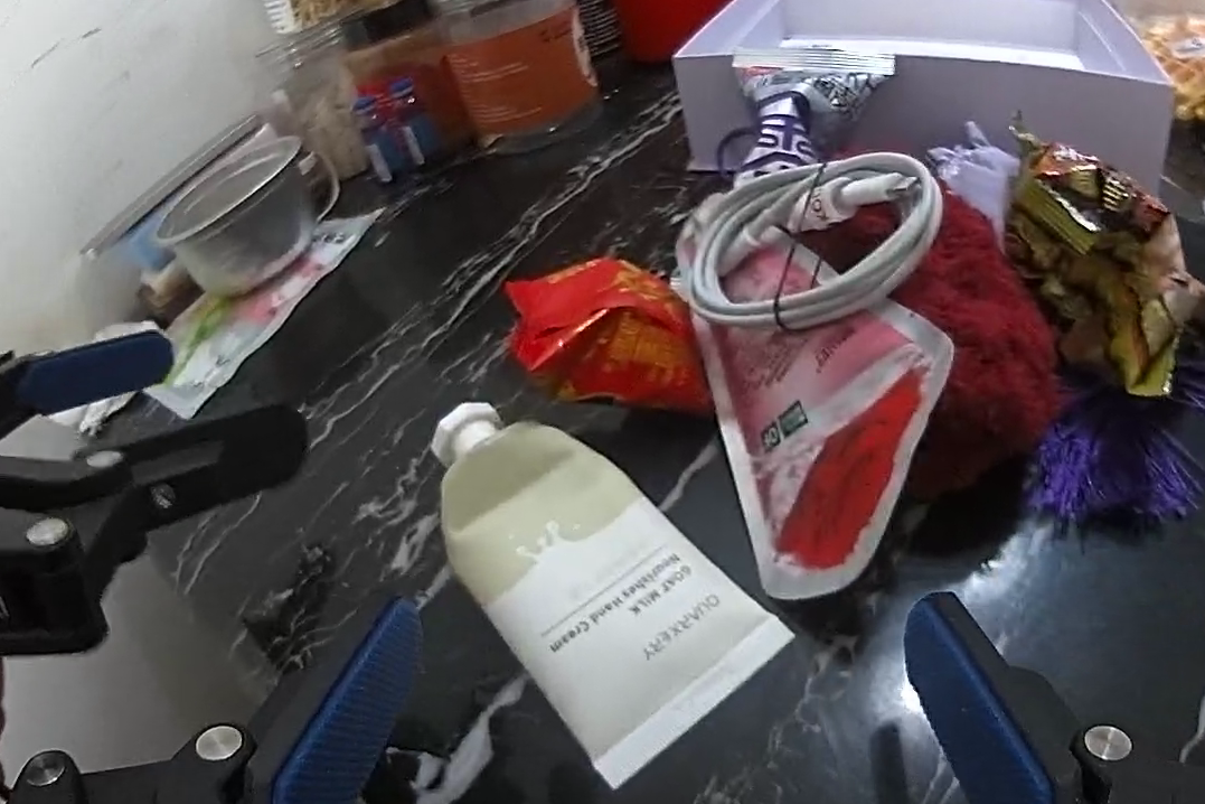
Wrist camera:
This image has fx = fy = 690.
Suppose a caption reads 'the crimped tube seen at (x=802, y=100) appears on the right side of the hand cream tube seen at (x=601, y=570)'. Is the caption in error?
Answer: no
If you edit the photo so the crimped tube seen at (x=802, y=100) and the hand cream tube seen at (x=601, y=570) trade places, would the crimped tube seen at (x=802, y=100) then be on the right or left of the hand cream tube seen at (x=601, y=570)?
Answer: left
